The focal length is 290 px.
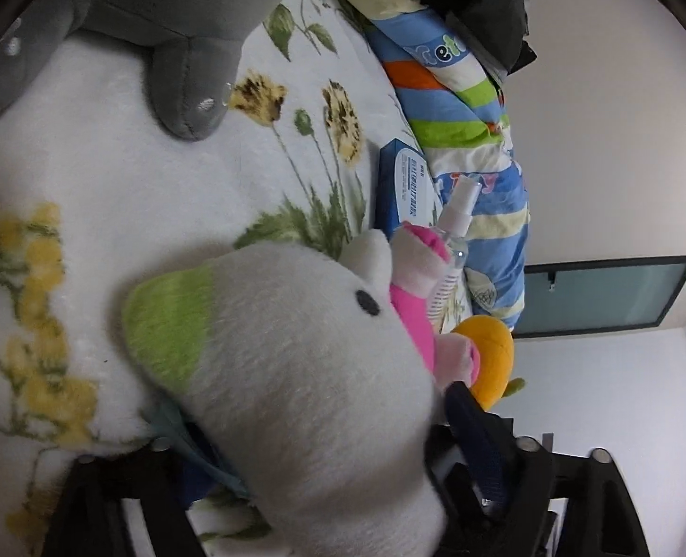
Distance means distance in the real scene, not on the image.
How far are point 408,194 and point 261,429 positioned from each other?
231 millimetres

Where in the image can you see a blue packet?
[405, 186]

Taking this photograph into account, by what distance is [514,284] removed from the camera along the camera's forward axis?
22.71 inches

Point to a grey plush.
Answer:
(168, 39)

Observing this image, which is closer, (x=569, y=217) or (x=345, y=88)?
(x=345, y=88)

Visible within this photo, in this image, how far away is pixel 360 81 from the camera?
274 mm

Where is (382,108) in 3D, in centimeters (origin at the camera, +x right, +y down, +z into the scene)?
(4.7, -20.9, 31.1)

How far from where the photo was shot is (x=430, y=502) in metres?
0.069

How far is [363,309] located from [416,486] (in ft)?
0.190

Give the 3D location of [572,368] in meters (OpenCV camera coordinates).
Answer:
(1.773, 0.647, 1.647)

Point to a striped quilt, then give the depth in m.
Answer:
(452, 101), 0.366 m

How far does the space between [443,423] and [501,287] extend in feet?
1.919

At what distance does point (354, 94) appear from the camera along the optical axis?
0.256 metres

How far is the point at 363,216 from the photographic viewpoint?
0.747 feet

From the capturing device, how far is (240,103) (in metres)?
0.122

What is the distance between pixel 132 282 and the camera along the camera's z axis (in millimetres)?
72

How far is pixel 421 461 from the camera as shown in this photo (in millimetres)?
74

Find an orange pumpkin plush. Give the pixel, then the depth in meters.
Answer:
[487, 361], 0.225 meters

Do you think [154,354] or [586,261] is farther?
[586,261]

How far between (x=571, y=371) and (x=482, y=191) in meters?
2.082
